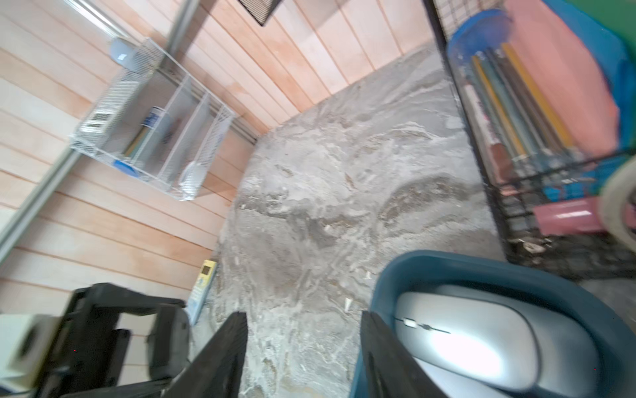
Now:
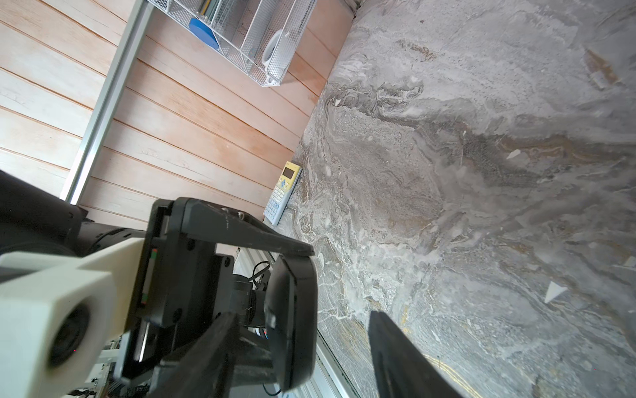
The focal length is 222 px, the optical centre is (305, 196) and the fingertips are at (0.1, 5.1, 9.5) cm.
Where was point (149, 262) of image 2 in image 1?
[62, 331]
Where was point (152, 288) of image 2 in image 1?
[63, 348]
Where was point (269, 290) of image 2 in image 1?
[155, 330]
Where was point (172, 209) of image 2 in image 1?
[87, 292]
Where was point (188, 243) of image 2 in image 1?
[96, 314]
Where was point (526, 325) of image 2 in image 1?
[340, 331]
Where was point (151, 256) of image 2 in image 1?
[65, 326]
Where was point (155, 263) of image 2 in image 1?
[68, 330]
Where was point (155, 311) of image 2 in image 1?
[62, 363]
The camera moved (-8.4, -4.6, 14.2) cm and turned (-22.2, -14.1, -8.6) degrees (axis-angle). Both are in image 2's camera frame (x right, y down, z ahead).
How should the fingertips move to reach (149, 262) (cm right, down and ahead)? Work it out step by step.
In image 1: (62, 331)
Lens distortion: small, but non-square pixels can throw off triangulation
Estimated depth ~ 12.9 cm
Right of the camera ~ -9.0 cm
Down from the camera ~ 3.6 cm
From the fingertips = (right, down, depth) - fingertips = (-9.0, 3.6, 12.9) - (0.1, 5.1, 9.5) = (-9.1, -1.5, 3.4) cm
Between the fingers? no
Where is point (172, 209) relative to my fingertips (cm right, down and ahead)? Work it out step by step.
In image 1: (87, 292)
Lens distortion: small, but non-square pixels can throw off triangulation
Estimated depth ~ 13.5 cm
Right of the camera = (x - centre x) * depth / focal length = (172 - 305) * 13.5 / 222 = -8.1 cm
Down from the camera = (y - centre y) * depth / focal length = (209 - 196) * 13.5 / 222 = 0.8 cm
From the fingertips = (right, down, depth) - fingertips = (-8.1, 0.8, 13.5) - (0.1, 5.1, 9.5) = (-8.2, -4.3, 4.0) cm
Between the fingers? no
